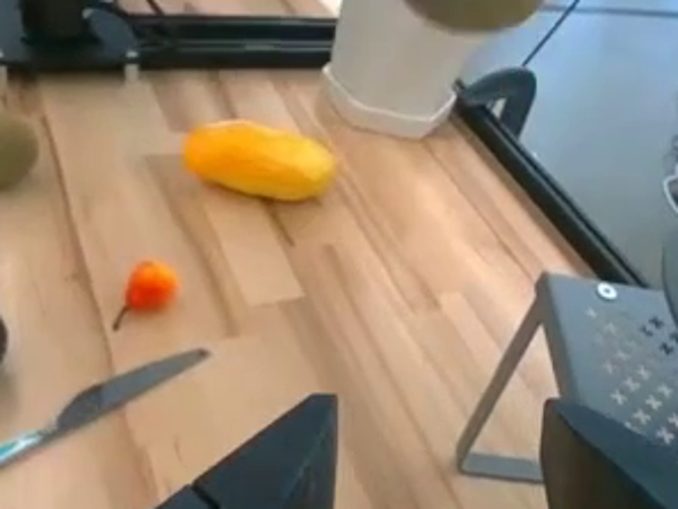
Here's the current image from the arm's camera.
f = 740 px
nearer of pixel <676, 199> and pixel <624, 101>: pixel <676, 199>
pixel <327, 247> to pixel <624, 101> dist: 2657 millimetres
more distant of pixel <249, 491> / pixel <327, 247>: pixel <327, 247>
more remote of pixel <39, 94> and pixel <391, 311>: pixel <39, 94>
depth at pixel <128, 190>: 572 millimetres
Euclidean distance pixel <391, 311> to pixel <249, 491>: 458 millimetres
